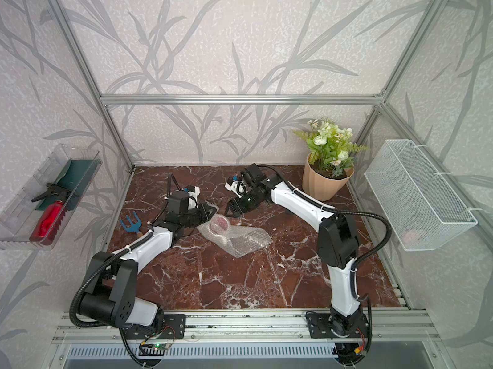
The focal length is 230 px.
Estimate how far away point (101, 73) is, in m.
0.887
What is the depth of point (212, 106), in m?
1.011
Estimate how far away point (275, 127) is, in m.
1.097
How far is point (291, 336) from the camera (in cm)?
73.8
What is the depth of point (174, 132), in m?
1.117
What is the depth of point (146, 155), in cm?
122.1
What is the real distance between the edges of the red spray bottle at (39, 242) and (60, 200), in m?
0.132
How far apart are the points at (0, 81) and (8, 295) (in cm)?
54.6
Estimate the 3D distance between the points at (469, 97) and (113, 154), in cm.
134.2
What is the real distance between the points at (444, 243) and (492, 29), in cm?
58.6
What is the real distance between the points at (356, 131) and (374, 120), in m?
0.102
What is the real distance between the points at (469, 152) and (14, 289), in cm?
131.4
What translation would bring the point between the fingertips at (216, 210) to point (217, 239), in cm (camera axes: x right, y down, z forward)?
0.5, 11.4, 0.5
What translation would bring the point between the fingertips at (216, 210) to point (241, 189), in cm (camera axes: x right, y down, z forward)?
9.2, -8.0, -4.9
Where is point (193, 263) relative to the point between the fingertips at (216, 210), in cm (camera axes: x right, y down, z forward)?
-9.0, 21.2, 1.1
